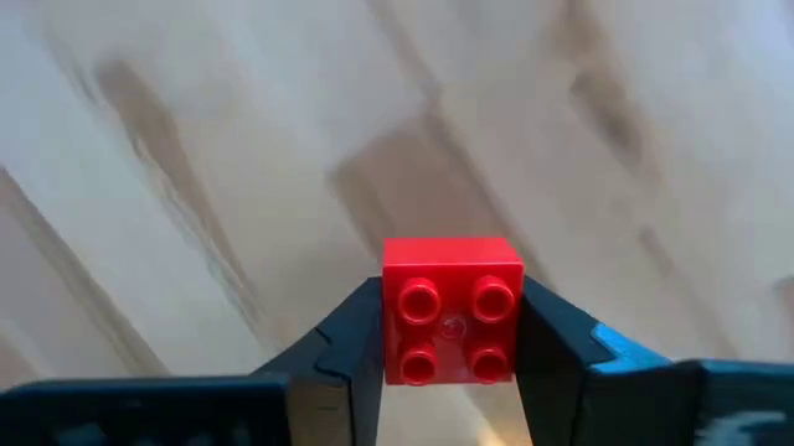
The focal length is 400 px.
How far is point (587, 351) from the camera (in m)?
0.07
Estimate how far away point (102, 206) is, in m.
0.13
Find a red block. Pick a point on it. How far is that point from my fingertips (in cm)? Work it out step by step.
Where the fingertips would meet: pixel (443, 291), depth ≈ 10.9 cm
Red block: pixel (453, 278), depth ≈ 9.0 cm
Forward = object depth - fingertip depth = 9.0 - 10.9 = -1.9 cm
Right of the fingertips ≈ 0.0 cm
Down from the fingertips ≈ -0.6 cm
Distance = √(forward² + right² + down²) = √((-1.9)² + 0.0² + (-0.6)²) = 2.0 cm
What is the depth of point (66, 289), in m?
0.14
